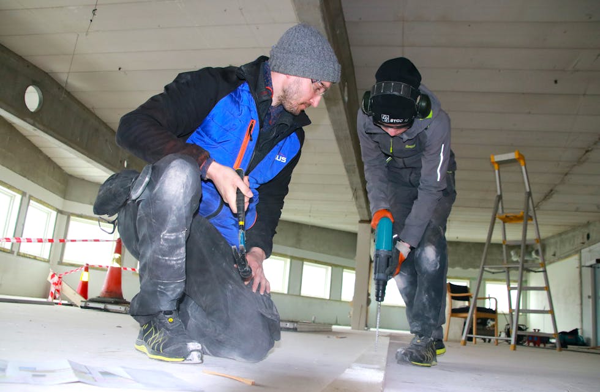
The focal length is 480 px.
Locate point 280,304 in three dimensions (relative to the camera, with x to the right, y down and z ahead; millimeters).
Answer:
(-520, 2832, 12531)

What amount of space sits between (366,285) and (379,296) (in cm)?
693

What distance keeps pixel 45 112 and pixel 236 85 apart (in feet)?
14.5

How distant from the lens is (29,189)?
8.64 meters

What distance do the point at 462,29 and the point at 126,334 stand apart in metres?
3.59

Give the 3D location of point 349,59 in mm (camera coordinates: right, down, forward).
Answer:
(472, -1313, 4590)

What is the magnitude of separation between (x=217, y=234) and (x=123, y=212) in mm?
325

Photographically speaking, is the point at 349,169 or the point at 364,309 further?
the point at 364,309

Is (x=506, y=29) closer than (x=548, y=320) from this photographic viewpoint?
Yes

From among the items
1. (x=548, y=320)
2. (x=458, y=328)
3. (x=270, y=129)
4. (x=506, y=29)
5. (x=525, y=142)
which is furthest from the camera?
(x=548, y=320)

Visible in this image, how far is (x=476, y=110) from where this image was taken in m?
5.55

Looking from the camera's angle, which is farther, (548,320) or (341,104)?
(548,320)

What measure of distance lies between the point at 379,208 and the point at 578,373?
1.22 m

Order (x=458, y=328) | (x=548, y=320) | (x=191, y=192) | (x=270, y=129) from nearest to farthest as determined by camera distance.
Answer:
(x=191, y=192) → (x=270, y=129) → (x=458, y=328) → (x=548, y=320)

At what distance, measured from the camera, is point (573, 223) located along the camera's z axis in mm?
10484

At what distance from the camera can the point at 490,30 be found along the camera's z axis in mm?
4152

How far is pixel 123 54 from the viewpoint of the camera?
4.94 meters

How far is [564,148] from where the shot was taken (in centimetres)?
648

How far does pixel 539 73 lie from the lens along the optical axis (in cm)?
474

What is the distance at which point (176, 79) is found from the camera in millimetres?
1552

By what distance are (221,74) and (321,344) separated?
1.95m

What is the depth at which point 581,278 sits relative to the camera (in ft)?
33.3

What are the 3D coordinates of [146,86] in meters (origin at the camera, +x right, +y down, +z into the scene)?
(-1.80, -1.28, 5.62)
